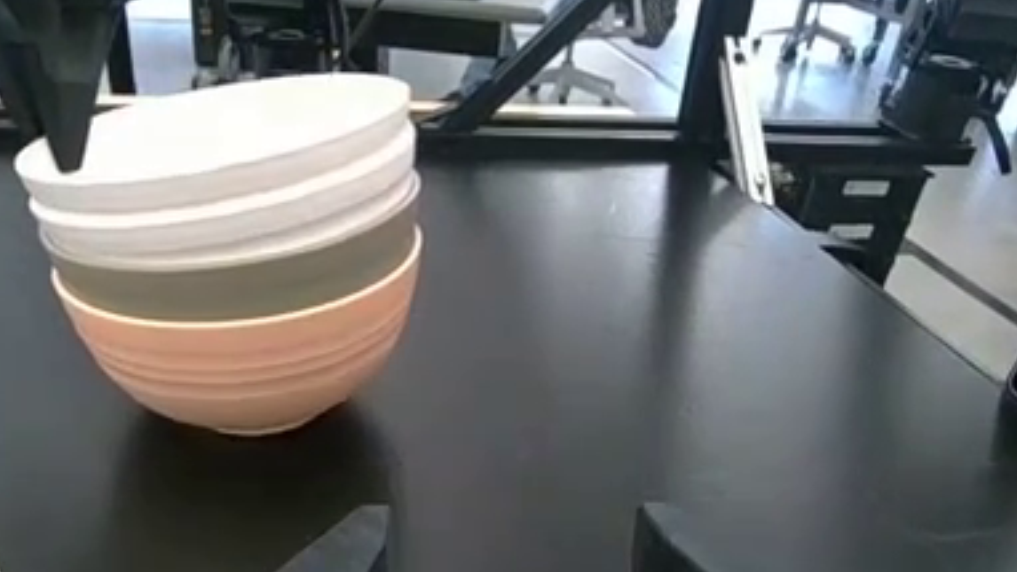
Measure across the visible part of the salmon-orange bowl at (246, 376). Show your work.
Actual span ≈ 11.7 cm
Opposite edges: (96, 361), (403, 325)
Span in the image = √((403 - 96)² + (361 - 325)²) = 309 px
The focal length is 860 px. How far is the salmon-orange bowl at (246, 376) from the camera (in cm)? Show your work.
Distance from the camera = focal length × actual span / span in the image = 860 × 11.7 / 309 = 32.6 cm
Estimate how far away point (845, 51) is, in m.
4.472
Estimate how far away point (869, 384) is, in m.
0.453
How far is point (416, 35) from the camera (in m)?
1.121
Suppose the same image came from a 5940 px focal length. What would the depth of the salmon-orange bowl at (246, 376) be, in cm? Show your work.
Distance from the camera = focal length × actual span / span in the image = 5940 × 11.7 / 309 = 224.9 cm
